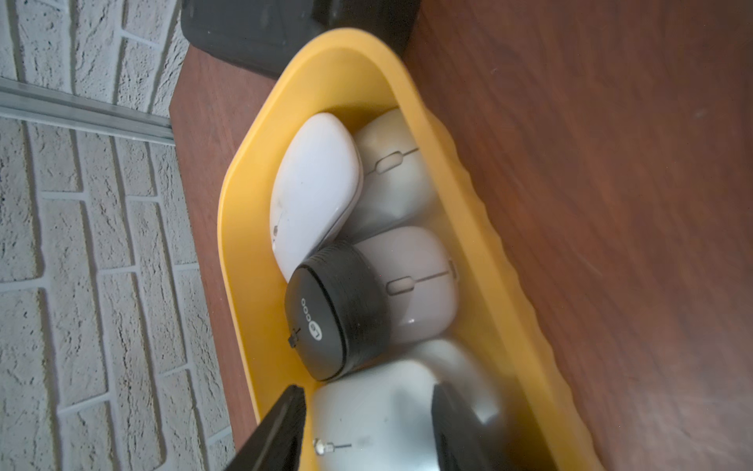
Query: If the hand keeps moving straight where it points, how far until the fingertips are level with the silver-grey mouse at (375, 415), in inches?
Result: 0.4 inches.
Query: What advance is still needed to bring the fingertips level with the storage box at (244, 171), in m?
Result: 0.101 meters.
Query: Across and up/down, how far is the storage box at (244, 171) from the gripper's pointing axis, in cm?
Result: Left 7.8 centimeters, then up 5.1 centimeters.
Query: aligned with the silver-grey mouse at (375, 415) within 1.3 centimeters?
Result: No.
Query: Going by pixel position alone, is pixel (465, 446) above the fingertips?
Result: No.
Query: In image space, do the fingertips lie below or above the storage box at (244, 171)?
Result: Below.
